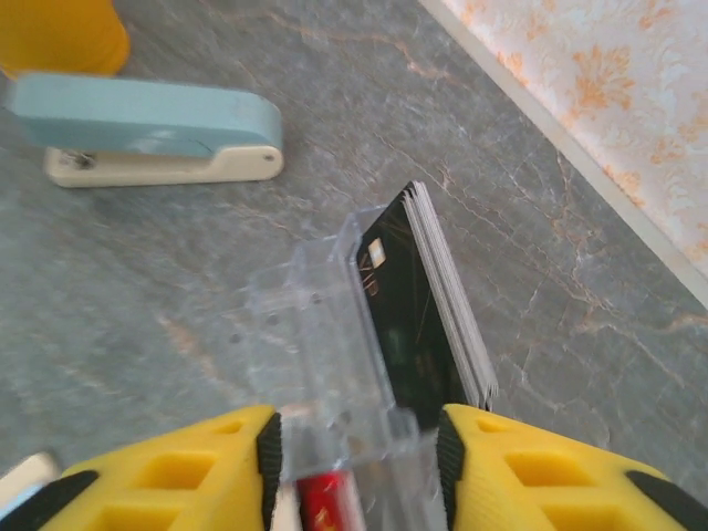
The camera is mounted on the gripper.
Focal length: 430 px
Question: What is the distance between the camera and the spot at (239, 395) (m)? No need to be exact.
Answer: ~0.25m

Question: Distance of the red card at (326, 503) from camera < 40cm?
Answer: yes

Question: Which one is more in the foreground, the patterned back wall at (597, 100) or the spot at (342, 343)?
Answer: the spot at (342, 343)

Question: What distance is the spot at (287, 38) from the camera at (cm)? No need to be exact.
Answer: ~36cm

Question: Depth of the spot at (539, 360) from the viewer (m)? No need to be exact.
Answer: ~0.27m

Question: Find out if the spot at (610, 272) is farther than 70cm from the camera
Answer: no

